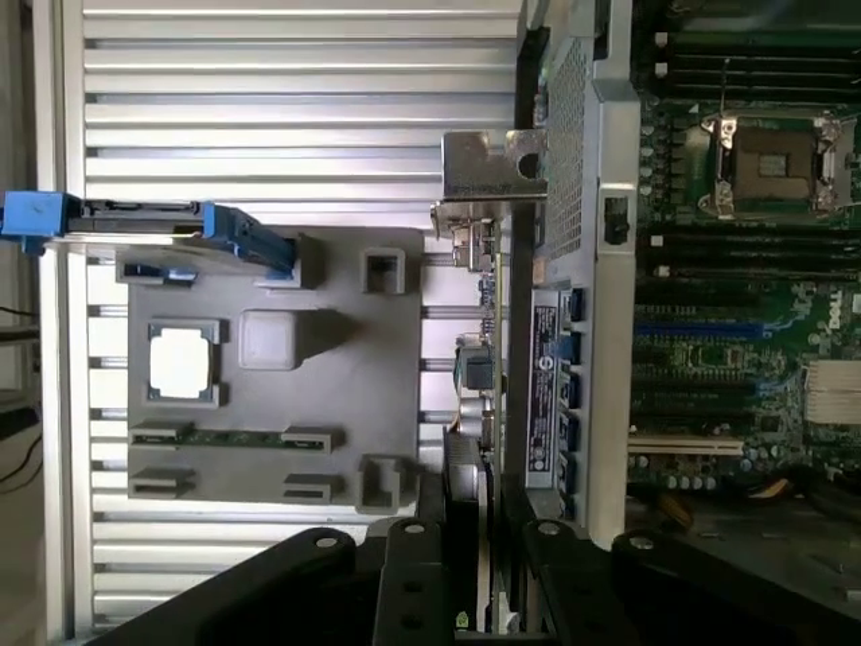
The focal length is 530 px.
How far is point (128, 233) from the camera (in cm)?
24.0
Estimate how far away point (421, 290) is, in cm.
39.5
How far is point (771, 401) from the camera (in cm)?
37.1
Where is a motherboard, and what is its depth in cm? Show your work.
Pixel: (745, 389)
Edge pixels: (744, 487), (752, 32)
Apparent size = sqrt((752 - 744)**2 + (487 - 32)**2) = 455 px
Actual size ~ 31.5 cm
Depth = focal length * actual size / apparent size = 530 * 31.5 / 455 = 36.7 cm
